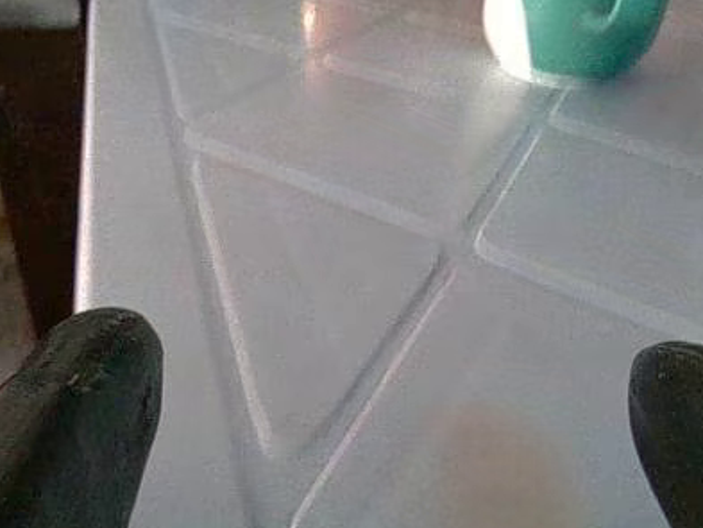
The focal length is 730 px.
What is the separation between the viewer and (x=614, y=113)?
0.299m

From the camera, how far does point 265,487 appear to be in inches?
4.93

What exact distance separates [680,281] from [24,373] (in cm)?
17.1

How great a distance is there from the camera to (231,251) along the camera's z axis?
0.191m

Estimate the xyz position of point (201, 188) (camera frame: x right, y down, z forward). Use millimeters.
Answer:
(-45, -23, 220)

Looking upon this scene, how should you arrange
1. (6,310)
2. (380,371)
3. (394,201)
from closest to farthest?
(380,371) < (394,201) < (6,310)

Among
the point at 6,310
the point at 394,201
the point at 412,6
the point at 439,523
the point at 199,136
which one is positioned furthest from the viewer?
the point at 6,310

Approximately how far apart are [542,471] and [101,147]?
0.587 ft

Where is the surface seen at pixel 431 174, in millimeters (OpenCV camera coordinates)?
(26, -29, 239)

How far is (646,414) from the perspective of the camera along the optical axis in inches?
3.74

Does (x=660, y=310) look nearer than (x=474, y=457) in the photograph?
No

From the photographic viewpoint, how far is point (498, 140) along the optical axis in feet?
0.878

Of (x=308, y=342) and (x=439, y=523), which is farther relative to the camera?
(x=308, y=342)

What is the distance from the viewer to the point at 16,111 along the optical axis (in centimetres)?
43.4

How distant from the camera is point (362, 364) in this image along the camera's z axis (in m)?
0.155

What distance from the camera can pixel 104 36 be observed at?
0.351m

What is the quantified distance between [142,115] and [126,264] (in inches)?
4.01

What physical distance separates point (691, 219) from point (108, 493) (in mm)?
203

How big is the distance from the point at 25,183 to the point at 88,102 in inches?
8.64

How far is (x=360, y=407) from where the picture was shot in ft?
0.472

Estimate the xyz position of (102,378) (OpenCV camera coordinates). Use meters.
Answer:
(-0.027, 0.013, 0.079)

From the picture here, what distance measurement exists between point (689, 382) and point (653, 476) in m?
0.015

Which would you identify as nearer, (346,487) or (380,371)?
(346,487)
